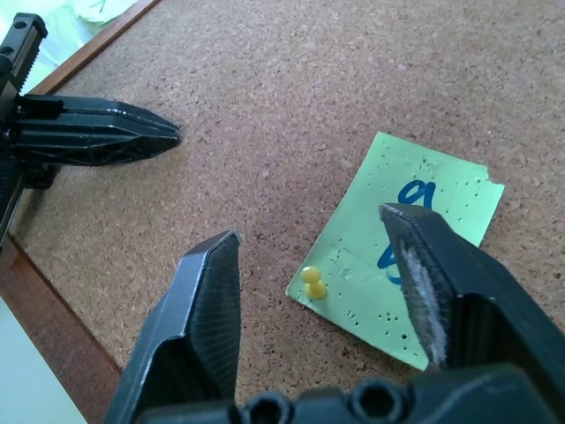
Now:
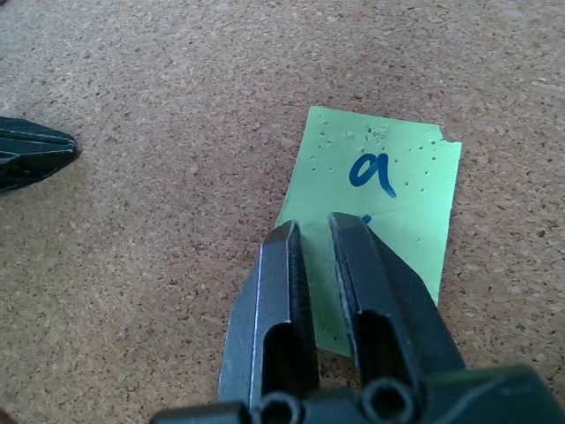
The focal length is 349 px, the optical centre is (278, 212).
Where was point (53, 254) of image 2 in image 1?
[144, 223]
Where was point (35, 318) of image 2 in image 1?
[124, 269]
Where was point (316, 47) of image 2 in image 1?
[384, 88]
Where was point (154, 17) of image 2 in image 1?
[252, 46]
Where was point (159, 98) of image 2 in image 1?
[245, 113]
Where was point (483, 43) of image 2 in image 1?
[534, 105]
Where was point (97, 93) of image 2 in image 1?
[197, 102]
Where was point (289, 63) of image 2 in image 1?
[358, 99]
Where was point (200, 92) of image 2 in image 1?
[280, 112]
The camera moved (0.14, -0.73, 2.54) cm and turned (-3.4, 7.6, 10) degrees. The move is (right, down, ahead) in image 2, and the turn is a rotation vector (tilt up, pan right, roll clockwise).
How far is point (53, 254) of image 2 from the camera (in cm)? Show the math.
Same point in image 1: (144, 223)
Lens distortion: small
Corrected for the turn = (144, 223) rotated by (3.4, -7.6, -10) degrees = (91, 231)
Shift in x = 91 - 53 = 38 px
Pixels from centre = 91 - 278 = -187 px
Depth = (focal length * move right - pixels from centre * move ahead) / shift = (349 * 0.14 - (-187) * 2.54) / 38 = (48.86 - (-474.98)) / 38 = 523.84 / 38 = 13.8 cm
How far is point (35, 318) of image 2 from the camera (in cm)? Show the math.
Same point in image 1: (124, 269)
Lens distortion: small
Corrected for the turn = (124, 269) rotated by (3.4, -7.6, -10) degrees = (79, 283)
Shift in x = 79 - 35 = 44 px
Pixels from centre = 79 - 278 = -199 px
Depth = (focal length * move right - pixels from centre * move ahead) / shift = (349 * 0.14 - (-199) * 2.54) / 44 = (48.86 - (-505.46)) / 44 = 554.32 / 44 = 12.6 cm
